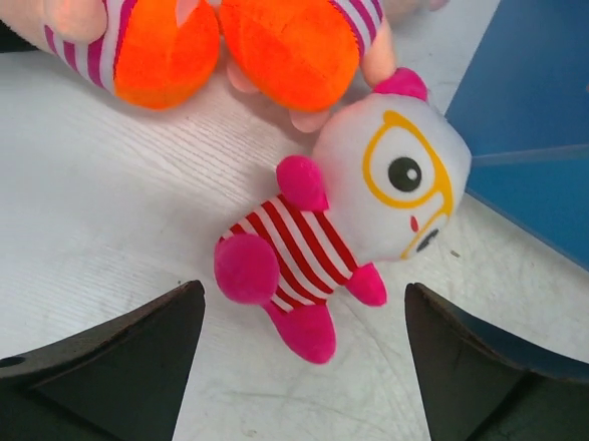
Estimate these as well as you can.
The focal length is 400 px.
(1) Under 4 centimetres from my fingertips to the toy seen at (379, 184)?
Options: No | Yes
Solution: No
(2) whats the distance to the striped doll seen at (297, 50) from the gripper fingers
Options: 8 centimetres | 14 centimetres | 4 centimetres
Solution: 14 centimetres
